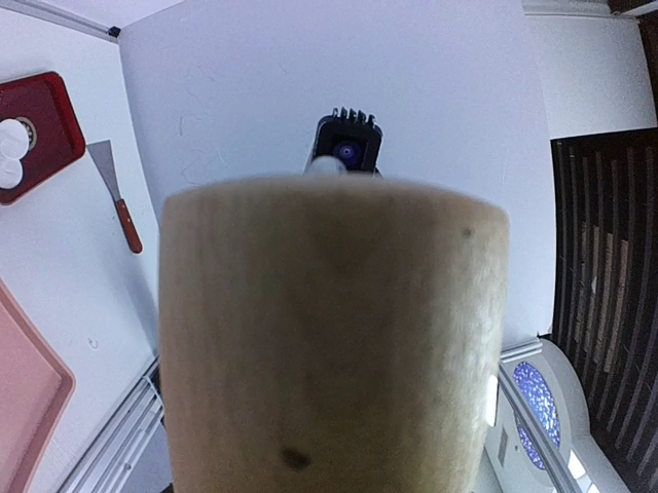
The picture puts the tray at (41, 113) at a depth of 42.3 cm.
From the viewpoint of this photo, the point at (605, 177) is 175.8 cm away.
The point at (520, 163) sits 72.0 cm from the camera.
